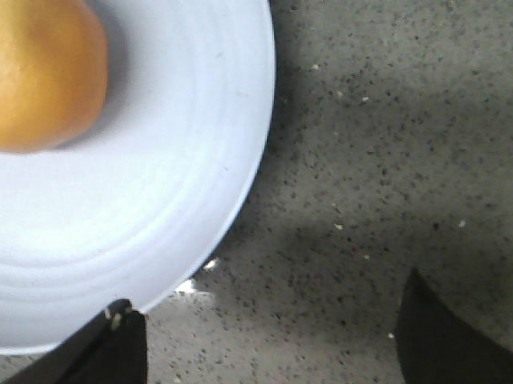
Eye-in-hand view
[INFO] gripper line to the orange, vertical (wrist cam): Up by 2.6 inches.
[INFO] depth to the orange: 6.2 inches.
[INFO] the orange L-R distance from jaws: Left by 3.2 inches.
